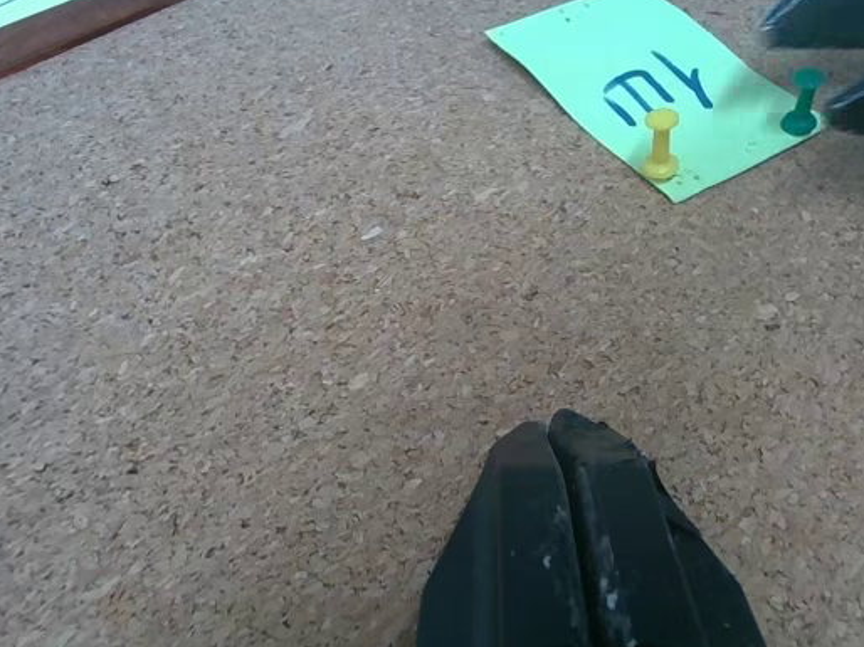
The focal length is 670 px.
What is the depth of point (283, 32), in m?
0.18
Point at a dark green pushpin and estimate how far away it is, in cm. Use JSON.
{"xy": [797, 121], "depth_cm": 15.5}
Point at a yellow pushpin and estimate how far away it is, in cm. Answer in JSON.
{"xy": [659, 167], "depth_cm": 14.4}
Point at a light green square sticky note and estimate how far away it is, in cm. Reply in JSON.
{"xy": [616, 52], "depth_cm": 17.3}
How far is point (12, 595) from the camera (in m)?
0.09
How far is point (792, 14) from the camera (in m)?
0.14
